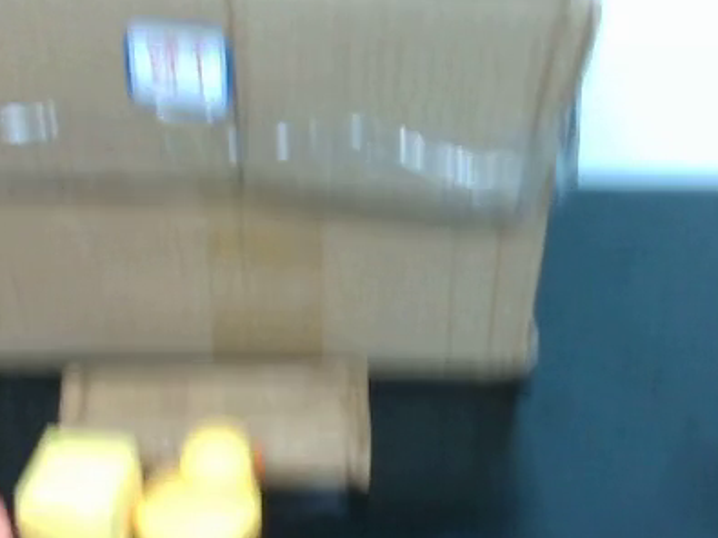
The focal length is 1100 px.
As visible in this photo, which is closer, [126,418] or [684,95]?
[126,418]

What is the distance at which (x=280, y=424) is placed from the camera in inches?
18.72

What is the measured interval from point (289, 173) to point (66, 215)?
0.326ft

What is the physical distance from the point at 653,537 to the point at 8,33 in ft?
1.062

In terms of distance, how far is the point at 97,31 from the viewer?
0.428m

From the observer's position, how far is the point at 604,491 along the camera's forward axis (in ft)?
1.543

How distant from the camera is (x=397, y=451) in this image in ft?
1.600

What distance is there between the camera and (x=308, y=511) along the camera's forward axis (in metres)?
0.458

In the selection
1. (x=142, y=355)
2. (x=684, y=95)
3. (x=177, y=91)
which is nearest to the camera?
(x=177, y=91)

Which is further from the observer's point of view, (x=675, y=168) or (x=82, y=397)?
(x=675, y=168)

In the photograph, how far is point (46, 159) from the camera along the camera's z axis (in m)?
0.463

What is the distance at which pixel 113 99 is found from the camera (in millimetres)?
444

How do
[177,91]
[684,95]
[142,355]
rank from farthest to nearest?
1. [684,95]
2. [142,355]
3. [177,91]

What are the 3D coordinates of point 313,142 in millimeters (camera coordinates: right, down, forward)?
(-18, -51, 448)

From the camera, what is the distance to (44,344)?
0.524m

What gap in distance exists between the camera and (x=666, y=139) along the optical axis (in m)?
0.704

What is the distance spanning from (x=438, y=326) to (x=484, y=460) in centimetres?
6.7

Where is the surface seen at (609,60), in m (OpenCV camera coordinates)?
(0.153, -0.127, 0.675)

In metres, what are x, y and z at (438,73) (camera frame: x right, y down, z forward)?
(0.031, -0.075, 0.426)

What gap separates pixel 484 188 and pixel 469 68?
5.3cm

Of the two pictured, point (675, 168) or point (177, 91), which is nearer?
point (177, 91)

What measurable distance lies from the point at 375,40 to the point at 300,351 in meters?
0.165

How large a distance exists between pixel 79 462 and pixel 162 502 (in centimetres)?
3.6
